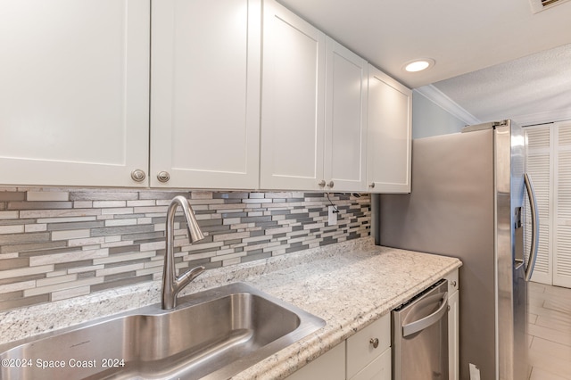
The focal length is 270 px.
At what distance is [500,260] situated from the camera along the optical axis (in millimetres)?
1602

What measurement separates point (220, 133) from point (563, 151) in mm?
4687

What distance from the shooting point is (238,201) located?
54.2 inches

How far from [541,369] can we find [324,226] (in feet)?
6.76

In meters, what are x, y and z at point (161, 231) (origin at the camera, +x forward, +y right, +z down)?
(1.14, -0.53, 0.18)

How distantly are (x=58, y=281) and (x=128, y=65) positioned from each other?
2.52 feet

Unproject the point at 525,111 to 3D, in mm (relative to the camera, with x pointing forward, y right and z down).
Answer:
(3584, 3241, -1064)

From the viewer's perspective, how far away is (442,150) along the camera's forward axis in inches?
73.2

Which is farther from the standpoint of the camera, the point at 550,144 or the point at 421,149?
the point at 550,144

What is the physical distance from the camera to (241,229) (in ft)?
4.57

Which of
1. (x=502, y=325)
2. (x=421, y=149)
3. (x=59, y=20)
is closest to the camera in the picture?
(x=59, y=20)

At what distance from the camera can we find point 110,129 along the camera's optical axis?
29.3 inches

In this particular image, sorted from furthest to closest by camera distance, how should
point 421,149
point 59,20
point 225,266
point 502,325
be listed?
point 421,149 → point 502,325 → point 225,266 → point 59,20

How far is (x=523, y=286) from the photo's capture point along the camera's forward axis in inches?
69.6

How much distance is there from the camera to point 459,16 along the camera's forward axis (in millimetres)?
1224

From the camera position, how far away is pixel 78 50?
2.30 ft

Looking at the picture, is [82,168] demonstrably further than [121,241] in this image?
No

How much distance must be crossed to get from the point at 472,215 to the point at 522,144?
632mm

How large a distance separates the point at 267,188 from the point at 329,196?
870 millimetres

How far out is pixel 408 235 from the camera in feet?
6.66

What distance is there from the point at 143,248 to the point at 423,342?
4.44 ft

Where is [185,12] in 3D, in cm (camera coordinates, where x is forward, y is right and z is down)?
(86, -33, -58)

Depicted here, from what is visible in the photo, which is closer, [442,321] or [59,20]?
[59,20]
